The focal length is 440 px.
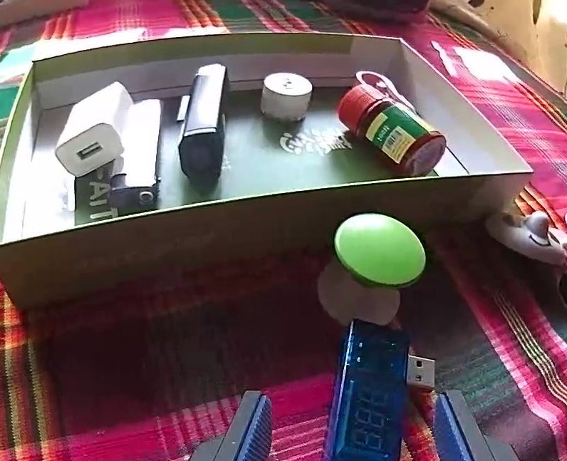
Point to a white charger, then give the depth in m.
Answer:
(96, 140), 0.185 m

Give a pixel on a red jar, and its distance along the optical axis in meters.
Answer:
[395,133], 0.209 meters

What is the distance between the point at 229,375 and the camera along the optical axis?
0.14 metres

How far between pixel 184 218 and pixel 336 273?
2.48 inches

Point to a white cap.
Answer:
(286, 95)

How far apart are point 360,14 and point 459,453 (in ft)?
1.40

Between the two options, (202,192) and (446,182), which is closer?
(446,182)

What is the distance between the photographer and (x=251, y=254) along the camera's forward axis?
170 millimetres

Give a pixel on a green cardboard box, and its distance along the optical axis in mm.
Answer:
(238, 226), 156 mm

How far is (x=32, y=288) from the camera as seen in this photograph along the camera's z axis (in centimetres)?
14.0

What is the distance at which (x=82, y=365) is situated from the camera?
0.449 feet

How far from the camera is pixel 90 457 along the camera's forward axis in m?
0.12

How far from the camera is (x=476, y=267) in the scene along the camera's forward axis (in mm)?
192

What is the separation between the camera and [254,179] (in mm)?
210

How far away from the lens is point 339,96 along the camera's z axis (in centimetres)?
27.7

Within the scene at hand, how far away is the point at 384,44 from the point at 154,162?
0.18m

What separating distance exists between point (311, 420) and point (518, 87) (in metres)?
0.38

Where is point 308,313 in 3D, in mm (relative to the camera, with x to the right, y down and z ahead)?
(9, 31, 163)

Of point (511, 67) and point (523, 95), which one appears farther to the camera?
point (511, 67)

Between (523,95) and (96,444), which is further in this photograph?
(523,95)

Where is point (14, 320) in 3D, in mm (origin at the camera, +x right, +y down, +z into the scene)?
(-104, 30, 143)

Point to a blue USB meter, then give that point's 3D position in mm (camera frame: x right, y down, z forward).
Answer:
(368, 404), at (26, 54, 126)
